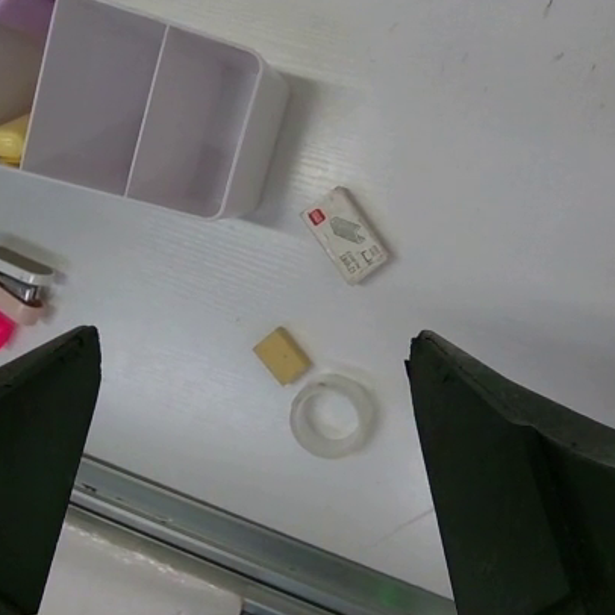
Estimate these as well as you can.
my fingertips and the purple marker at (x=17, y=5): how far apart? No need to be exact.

roughly 24 centimetres

